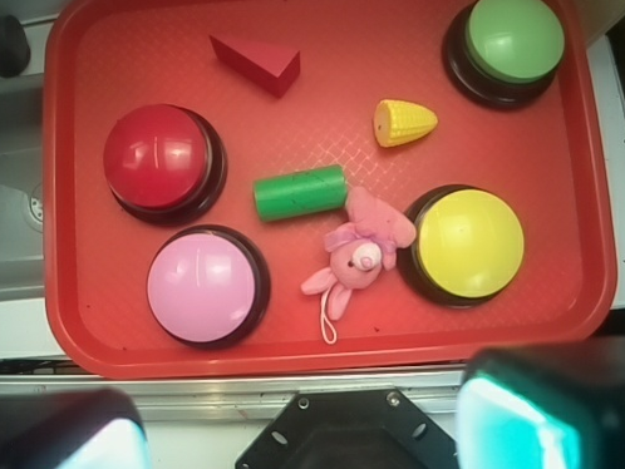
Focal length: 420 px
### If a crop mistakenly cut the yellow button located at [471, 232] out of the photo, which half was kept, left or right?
left

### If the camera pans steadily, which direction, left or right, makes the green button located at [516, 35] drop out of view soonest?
left

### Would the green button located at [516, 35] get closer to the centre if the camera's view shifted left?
no

